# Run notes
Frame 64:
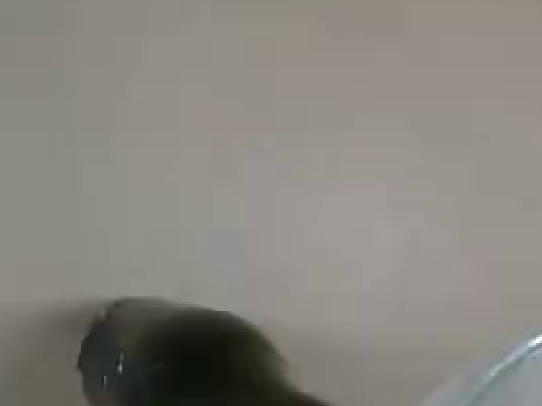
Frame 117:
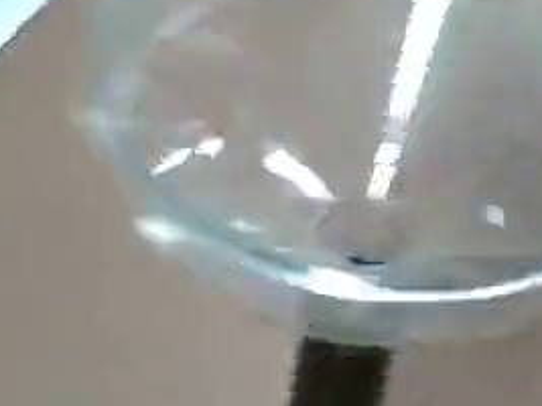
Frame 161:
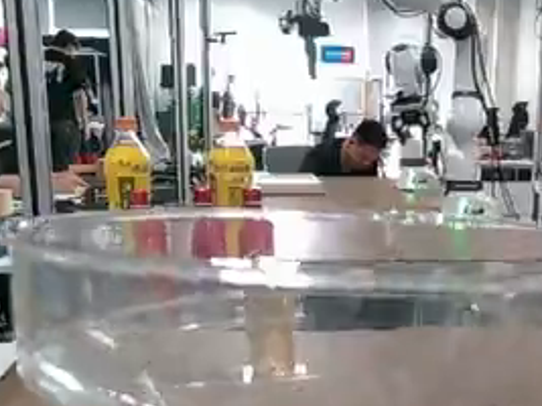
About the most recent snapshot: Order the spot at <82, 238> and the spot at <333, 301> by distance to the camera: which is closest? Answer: The spot at <333, 301>
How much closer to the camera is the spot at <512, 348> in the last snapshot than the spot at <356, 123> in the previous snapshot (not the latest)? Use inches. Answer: 4.4 inches
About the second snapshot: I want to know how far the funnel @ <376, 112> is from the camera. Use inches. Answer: 8.1 inches
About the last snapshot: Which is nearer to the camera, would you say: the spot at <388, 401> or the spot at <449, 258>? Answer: The spot at <388, 401>
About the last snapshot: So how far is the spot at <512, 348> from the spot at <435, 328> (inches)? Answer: 0.4 inches
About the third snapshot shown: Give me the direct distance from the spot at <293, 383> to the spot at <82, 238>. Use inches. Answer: 3.1 inches
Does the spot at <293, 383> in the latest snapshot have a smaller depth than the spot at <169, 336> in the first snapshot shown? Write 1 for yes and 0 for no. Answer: 1
